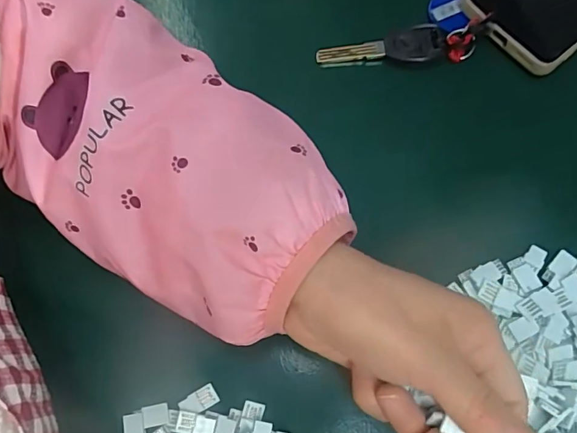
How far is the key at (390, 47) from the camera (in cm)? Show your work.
Edges: (315, 59), (445, 38)
Actual span: about 8.8 cm
Apparent span = sqrt((445 - 315)^2 + (59 - 38)^2) = 132 px
Focal length: about 460 px
Depth = focal length * actual span / apparent span = 460 * 8.8 / 132 = 30.7 cm
